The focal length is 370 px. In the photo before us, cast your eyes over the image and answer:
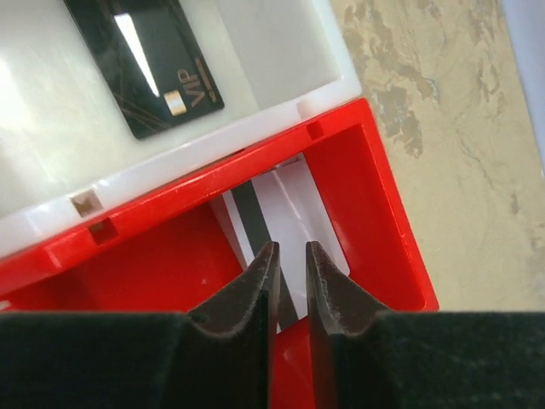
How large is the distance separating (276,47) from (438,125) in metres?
0.186

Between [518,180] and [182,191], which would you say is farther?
[518,180]

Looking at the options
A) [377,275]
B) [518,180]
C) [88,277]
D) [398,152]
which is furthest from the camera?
[518,180]

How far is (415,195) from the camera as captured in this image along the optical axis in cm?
29.6

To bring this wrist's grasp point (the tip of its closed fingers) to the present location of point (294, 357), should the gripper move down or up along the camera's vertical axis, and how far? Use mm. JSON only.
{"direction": "down", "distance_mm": 63}

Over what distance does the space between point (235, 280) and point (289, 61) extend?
127 millimetres

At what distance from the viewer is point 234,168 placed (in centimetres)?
13.8

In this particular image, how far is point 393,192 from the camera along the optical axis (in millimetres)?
176

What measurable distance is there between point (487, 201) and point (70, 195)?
352 mm

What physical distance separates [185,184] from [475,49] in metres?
0.337

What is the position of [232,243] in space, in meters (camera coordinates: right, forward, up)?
(-0.022, 0.209, -0.022)

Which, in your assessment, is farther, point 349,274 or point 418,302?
point 349,274

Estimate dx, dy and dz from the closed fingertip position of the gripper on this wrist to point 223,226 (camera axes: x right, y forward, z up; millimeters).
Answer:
(-35, 60, 6)

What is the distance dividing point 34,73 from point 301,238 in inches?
6.04

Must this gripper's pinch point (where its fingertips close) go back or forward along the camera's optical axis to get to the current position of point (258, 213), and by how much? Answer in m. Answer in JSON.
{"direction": "forward", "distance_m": 0.052}

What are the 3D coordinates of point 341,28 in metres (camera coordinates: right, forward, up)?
(0.050, 0.264, 0.126)

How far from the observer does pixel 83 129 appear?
0.606 ft

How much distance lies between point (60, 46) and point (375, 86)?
203mm

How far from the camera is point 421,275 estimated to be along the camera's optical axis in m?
0.184

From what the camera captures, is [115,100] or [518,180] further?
[518,180]

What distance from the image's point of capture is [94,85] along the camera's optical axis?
0.187 m

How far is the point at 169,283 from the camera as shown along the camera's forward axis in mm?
201

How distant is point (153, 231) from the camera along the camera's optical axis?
199 millimetres

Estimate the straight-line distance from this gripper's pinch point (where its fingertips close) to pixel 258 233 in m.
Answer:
0.054

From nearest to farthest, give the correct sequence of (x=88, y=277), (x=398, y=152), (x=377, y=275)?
(x=88, y=277)
(x=377, y=275)
(x=398, y=152)

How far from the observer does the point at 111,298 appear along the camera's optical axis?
0.618 ft

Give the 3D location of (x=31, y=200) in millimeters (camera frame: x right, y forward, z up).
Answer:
(-110, 175, 2)
